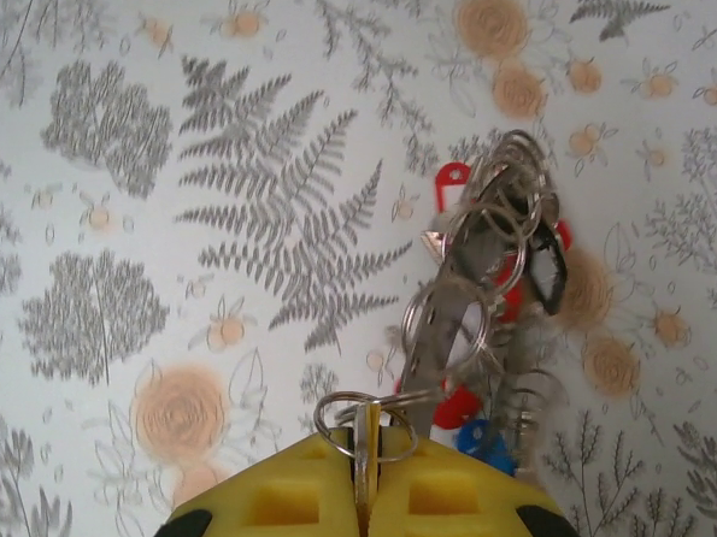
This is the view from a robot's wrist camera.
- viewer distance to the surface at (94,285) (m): 0.211
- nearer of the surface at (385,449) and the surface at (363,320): surface at (385,449)
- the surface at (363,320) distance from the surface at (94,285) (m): 0.123
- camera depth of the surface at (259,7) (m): 0.242
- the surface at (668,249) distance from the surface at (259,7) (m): 0.245
